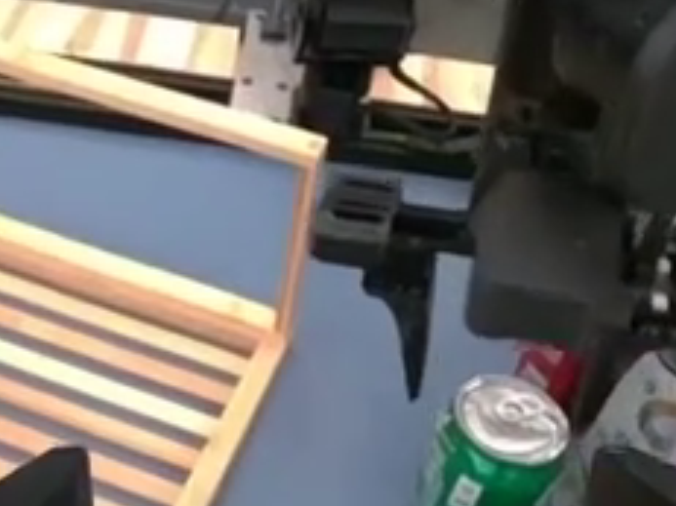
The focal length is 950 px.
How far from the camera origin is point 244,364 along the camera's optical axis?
61.6 centimetres

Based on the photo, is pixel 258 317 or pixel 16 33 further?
pixel 16 33

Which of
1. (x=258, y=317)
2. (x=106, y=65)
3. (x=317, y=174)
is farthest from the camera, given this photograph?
(x=106, y=65)

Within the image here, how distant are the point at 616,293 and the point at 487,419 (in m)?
0.14

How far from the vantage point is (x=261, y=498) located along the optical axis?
0.55 meters

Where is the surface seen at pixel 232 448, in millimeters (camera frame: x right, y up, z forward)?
(-63, -116, 550)

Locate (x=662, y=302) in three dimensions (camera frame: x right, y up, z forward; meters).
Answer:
(0.127, -0.020, 0.386)

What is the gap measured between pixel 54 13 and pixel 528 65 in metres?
0.65

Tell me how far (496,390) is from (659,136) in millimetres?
215

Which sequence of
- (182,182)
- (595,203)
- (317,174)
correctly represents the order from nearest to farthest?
(595,203), (317,174), (182,182)

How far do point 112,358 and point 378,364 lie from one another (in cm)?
17.8

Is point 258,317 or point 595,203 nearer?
point 595,203

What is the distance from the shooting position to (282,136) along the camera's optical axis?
53.2cm

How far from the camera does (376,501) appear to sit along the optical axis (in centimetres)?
55.8

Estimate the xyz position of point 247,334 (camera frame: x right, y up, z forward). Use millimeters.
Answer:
(-61, -54, 618)

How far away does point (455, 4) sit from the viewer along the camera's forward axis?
2.80 metres

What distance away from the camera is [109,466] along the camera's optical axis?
542mm

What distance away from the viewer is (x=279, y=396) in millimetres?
605

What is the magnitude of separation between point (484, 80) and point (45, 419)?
0.54 m

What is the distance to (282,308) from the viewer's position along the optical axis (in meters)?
0.61

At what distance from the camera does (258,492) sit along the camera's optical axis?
54.8 cm

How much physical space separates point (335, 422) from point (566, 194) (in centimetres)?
28.4
